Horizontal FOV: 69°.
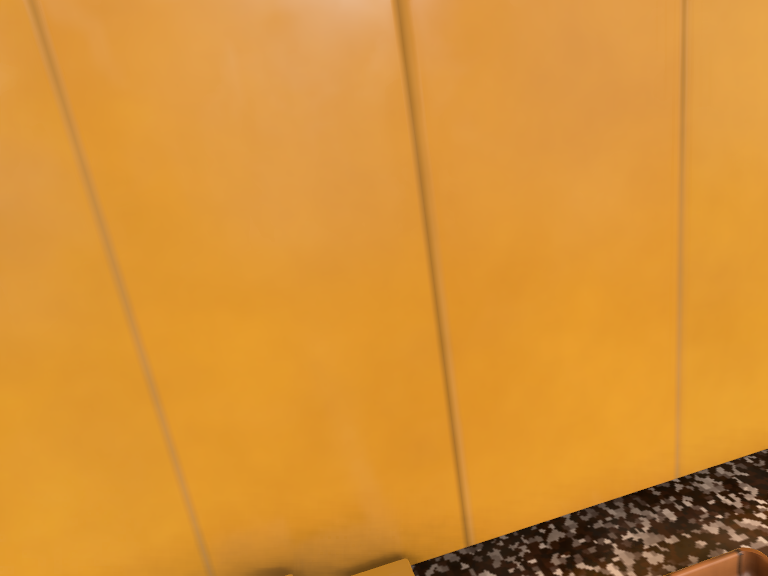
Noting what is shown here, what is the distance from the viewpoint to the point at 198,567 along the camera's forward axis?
26.3 cm

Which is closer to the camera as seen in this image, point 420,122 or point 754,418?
point 420,122

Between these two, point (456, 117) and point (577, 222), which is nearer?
point (456, 117)

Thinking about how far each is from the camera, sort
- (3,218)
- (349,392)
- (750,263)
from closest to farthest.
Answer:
(3,218) < (349,392) < (750,263)

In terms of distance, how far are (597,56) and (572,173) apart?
0.166ft

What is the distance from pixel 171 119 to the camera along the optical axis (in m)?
0.21

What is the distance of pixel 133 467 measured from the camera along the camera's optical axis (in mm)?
242

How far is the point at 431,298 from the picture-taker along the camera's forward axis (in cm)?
25.6

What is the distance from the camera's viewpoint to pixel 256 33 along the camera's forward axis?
0.21 meters

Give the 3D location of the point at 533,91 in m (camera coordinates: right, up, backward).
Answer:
(0.065, 0.085, -0.242)

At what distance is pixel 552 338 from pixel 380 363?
0.09 m

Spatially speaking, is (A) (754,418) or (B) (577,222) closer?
(B) (577,222)

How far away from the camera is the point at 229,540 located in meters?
0.26

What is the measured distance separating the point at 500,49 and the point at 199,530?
251 millimetres

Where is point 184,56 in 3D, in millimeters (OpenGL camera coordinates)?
(-73, 85, -205)

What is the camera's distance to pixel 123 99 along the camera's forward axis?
0.20 metres

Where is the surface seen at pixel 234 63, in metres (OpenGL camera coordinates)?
(-0.056, 0.084, -0.210)

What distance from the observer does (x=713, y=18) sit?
9.98 inches

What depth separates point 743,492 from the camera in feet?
1.10

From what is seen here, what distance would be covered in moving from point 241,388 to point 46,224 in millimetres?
100

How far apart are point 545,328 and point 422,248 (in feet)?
0.26

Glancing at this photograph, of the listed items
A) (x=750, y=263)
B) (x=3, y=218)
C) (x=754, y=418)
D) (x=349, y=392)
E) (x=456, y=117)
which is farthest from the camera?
(x=754, y=418)

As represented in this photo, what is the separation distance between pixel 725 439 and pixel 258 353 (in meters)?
0.27
